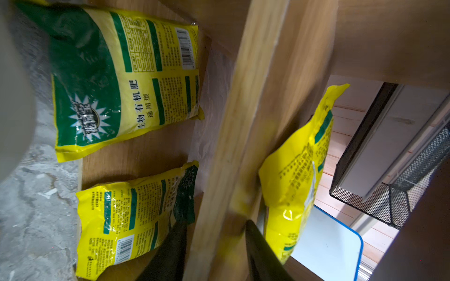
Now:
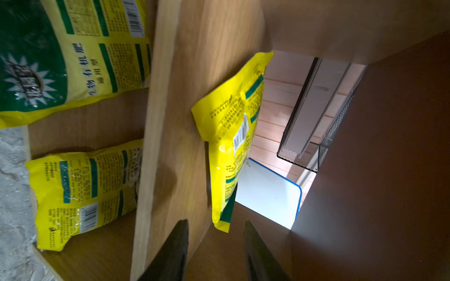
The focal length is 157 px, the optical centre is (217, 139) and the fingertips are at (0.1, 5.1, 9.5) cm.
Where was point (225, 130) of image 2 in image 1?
[294, 192]
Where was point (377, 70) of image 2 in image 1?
out of view
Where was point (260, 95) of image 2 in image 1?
[329, 136]
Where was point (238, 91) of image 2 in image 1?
[308, 137]
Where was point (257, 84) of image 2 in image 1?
[326, 123]
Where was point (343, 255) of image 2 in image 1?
out of view
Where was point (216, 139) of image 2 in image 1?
[282, 204]
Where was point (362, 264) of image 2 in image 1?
out of view
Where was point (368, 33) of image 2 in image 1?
out of view
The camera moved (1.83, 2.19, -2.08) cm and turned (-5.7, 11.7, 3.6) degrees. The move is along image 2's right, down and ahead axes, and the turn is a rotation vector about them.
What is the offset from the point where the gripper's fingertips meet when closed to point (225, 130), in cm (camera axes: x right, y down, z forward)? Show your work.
Match in image 1: (294, 192)
Lens distortion: small, but non-square pixels can throw off triangulation
Depth ≈ 11.4 cm
Right of the camera = (x − centre x) × depth / focal length = (225 − 217) × 11.4 / 157 = 0.6 cm
Down from the camera = (y − centre y) × depth / focal length = (130 − 139) × 11.4 / 157 = -0.7 cm
Offset = (right, down, depth) − fingertips = (0.6, -0.7, 11.4) − (0.1, 5.1, 9.5) = (0.5, -5.8, 1.9) cm
Between the fingers? no
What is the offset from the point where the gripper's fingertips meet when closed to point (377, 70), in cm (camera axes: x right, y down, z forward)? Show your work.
Match in image 1: out of view, so can't triangulate
Depth ≈ 19.6 cm
Right of the camera ≈ 20.1 cm
Down from the camera ≈ -8.0 cm
Offset = (right, down, depth) − fingertips = (20.1, -8.0, 19.6) − (0.1, 5.1, 9.5) = (20.0, -13.1, 10.1) cm
Between the fingers? no
